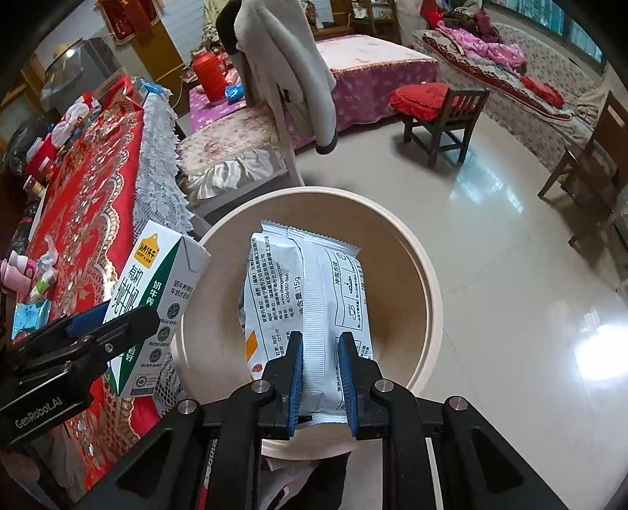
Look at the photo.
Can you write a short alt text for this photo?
Gripper jaws reach over a round beige tub in a home with a shiny tiled floor and colourful fabrics.
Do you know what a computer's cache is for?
A cache keeps frequently used data close at hand so the computer can get to it faster.
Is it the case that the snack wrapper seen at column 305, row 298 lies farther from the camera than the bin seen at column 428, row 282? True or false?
False.
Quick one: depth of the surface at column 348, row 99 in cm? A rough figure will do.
About 105 cm.
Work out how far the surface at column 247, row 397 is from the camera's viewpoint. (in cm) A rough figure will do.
About 7 cm.
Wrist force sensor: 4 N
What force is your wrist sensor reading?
4 N
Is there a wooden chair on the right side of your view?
Yes, there is.
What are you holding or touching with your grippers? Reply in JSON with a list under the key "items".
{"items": ["white packet with printed text", "white and green carton"]}
